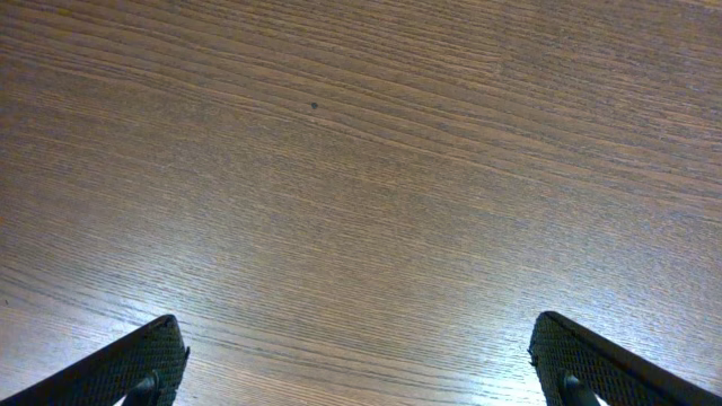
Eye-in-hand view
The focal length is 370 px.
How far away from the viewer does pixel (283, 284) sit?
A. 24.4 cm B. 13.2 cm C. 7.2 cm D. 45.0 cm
A
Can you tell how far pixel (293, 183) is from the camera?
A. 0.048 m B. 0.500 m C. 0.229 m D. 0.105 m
C
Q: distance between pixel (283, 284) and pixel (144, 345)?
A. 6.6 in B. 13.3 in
A
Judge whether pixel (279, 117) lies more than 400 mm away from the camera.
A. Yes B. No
B
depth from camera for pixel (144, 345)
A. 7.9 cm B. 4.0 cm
A
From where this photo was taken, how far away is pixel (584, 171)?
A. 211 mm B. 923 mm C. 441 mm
A
